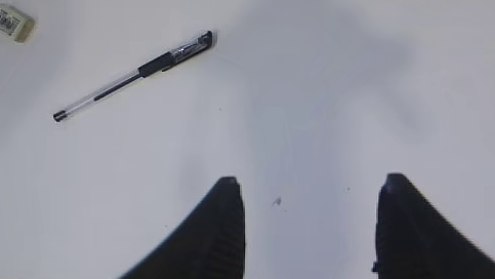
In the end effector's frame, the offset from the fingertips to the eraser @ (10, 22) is 251mm left, 60mm down and 331mm forward.
